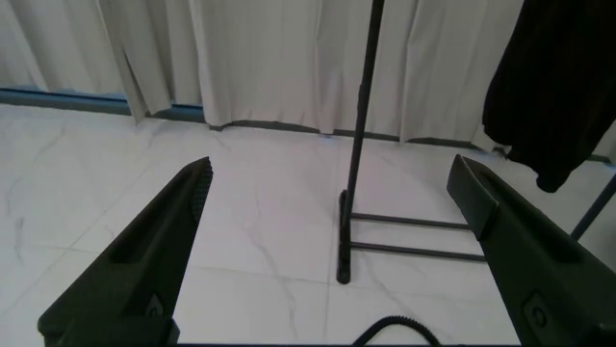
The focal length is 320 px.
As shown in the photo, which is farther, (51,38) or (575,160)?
(51,38)

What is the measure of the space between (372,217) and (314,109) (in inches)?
28.11

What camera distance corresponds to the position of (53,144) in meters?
1.427

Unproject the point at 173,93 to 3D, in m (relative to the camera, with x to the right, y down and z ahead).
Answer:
(-0.707, -0.436, 1.652)

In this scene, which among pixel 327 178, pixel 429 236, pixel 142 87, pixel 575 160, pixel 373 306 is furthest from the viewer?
pixel 142 87

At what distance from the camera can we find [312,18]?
138.5 centimetres

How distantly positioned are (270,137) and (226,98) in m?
0.301

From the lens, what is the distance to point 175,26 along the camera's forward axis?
4.731 ft

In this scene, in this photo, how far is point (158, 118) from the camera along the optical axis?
5.538ft

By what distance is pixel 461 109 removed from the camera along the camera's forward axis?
1.553 metres

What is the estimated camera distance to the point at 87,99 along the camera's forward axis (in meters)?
1.705

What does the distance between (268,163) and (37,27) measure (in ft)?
4.491

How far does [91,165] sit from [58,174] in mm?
121

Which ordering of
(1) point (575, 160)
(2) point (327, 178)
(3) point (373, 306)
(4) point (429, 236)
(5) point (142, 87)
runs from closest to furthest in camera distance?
1. (1) point (575, 160)
2. (3) point (373, 306)
3. (4) point (429, 236)
4. (2) point (327, 178)
5. (5) point (142, 87)

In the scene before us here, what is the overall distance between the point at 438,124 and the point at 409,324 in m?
1.087

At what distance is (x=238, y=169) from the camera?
4.449 feet

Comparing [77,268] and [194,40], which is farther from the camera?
[194,40]

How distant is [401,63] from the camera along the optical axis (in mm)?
1462

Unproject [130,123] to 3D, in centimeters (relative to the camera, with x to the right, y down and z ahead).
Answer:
(-91.9, -26.8, 161.8)

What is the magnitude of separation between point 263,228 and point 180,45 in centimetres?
101.6

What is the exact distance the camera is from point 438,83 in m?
1.503

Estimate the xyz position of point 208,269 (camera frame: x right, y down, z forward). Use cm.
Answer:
(-29.2, 27.9, 92.4)
